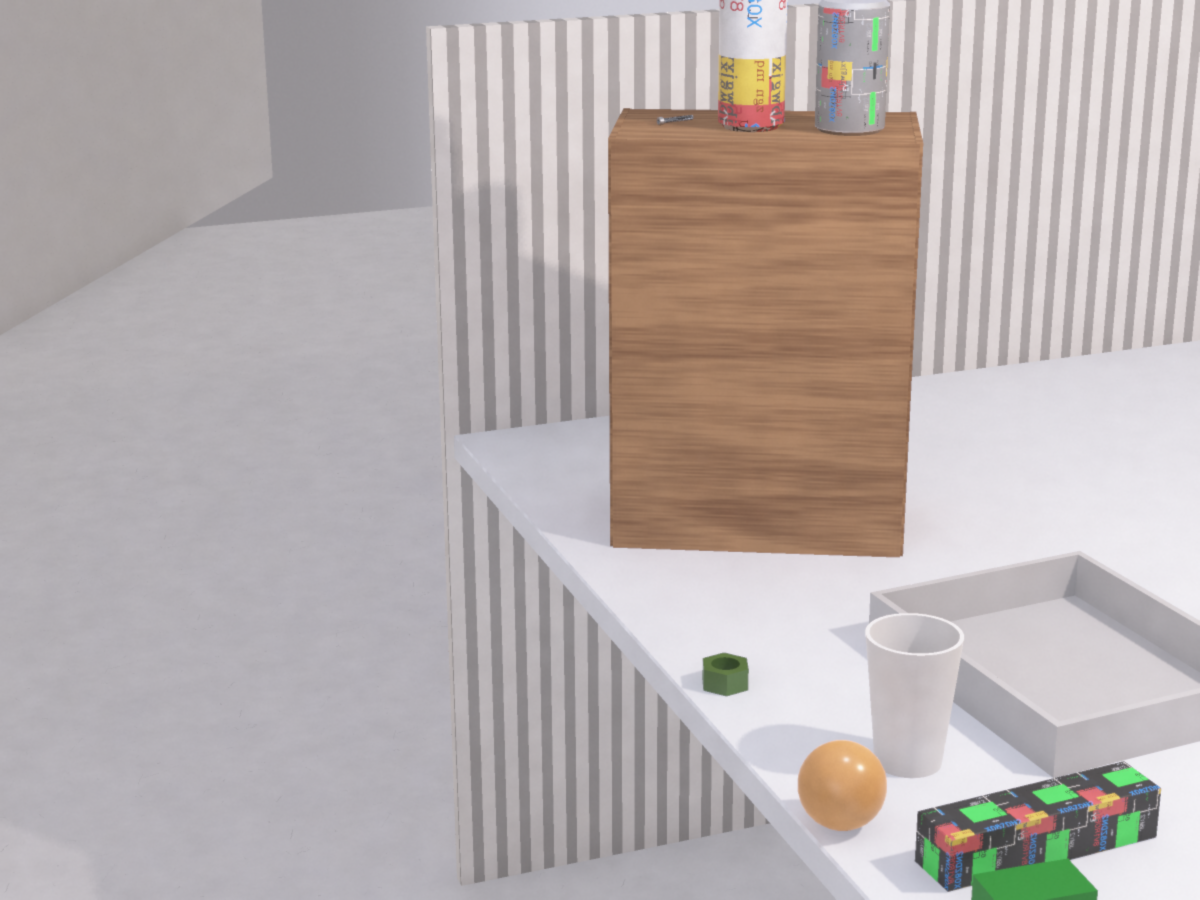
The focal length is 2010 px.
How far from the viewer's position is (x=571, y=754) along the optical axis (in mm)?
2524

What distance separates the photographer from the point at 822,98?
6.159 ft

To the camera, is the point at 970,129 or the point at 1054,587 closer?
the point at 1054,587

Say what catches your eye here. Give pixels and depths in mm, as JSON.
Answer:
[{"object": "box", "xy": [1037, 823], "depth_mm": 1432}, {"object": "tray", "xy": [1066, 659], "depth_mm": 1759}]

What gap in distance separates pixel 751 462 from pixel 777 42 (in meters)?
0.403

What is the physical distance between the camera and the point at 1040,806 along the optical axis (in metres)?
1.445

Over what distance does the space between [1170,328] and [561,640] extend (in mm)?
904

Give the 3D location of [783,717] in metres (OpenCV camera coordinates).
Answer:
(0.153, 0.222, 1.668)

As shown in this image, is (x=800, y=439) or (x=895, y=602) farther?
(x=800, y=439)

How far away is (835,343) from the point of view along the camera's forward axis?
191.3 centimetres

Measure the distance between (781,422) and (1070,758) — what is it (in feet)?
1.639

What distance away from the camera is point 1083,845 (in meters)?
1.457

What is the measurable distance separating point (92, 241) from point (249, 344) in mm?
779

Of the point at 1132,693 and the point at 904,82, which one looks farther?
the point at 904,82

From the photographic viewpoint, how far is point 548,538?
203.3 centimetres

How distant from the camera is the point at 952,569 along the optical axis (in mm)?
1953

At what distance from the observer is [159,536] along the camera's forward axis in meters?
3.617

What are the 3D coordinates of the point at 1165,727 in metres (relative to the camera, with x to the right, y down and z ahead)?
(0.452, 0.222, 1.603)
